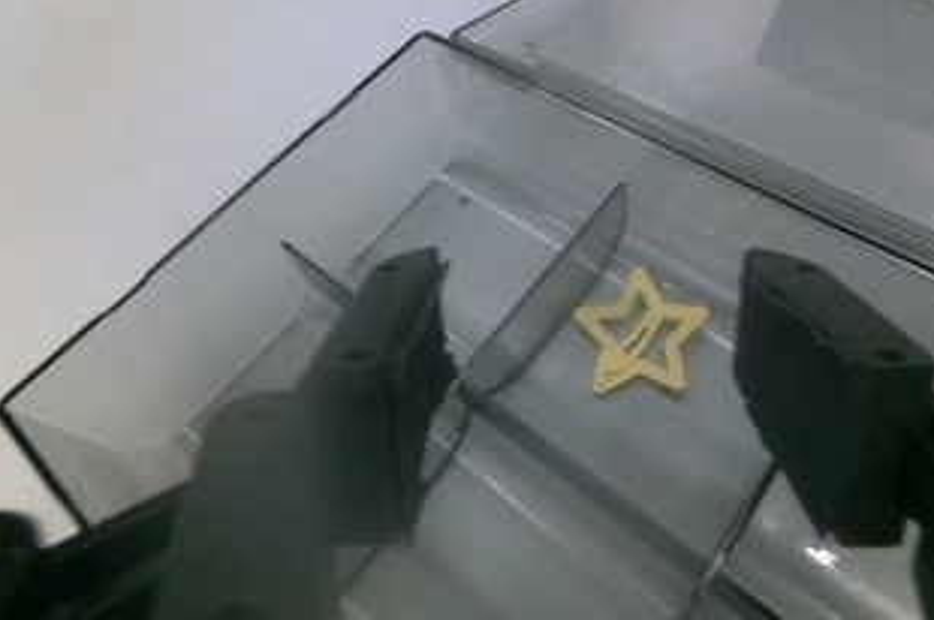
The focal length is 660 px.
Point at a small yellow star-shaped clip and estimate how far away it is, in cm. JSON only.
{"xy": [625, 365], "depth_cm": 15.0}
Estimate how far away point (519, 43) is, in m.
0.219
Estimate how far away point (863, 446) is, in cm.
7.0
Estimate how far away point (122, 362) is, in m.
0.138
